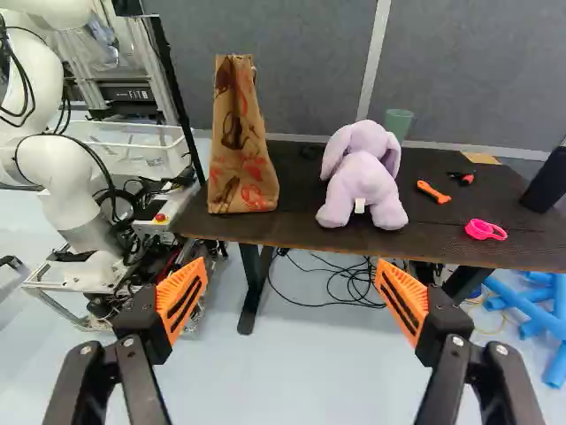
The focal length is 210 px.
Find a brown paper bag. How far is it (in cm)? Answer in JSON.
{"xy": [242, 181], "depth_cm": 51.2}
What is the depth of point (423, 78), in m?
0.720
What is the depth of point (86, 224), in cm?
57.8
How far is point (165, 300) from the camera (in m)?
0.127
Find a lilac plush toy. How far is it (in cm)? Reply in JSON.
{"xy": [363, 152], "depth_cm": 52.3}
